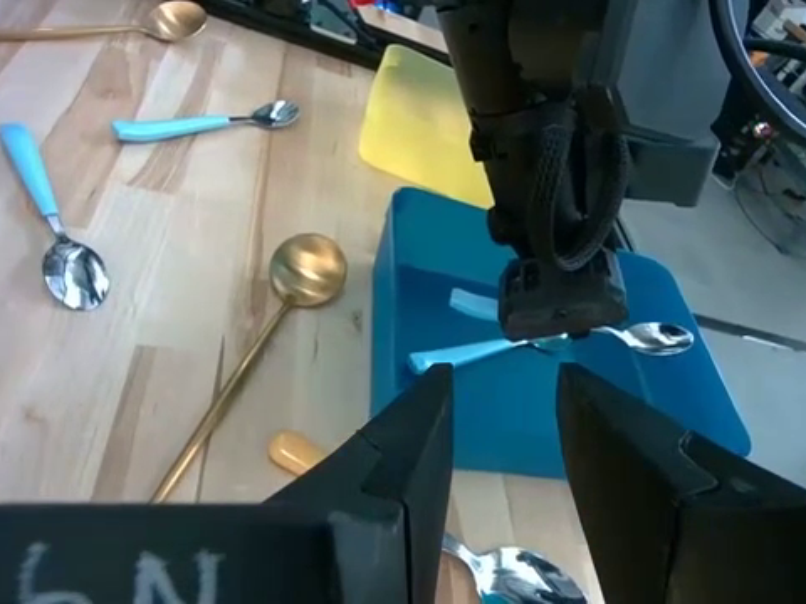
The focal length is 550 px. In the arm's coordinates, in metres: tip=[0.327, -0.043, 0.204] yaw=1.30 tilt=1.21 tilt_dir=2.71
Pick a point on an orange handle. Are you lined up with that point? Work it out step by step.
Orange handle: pixel (294, 453)
Spot straight below the gripper: below the picture
Offset right in the picture ≈ -0.027 m
Offset up in the picture ≈ 0.088 m
Picture right, in the arm's axes = (cos(yaw), sin(yaw)) = (cos(1.30), sin(1.30)) = (0.267, 0.964)
Picture up, in the arm's axes = (-sin(yaw), cos(yaw)) = (-0.964, 0.267)
Move = offset right × picture right + offset up × picture up = -0.027 × (0.267, 0.964) + 0.088 × (-0.964, 0.267) = (-0.092, -0.003) m
Target = tip + move = (0.327, -0.043) + (-0.092, -0.003) = (0.235, -0.046) m
Length of the move = √((-0.092)² + (-0.003)²) = 0.092 m
Lined up (within 0.02 m)? 0.092 ≥ 0.02, so no
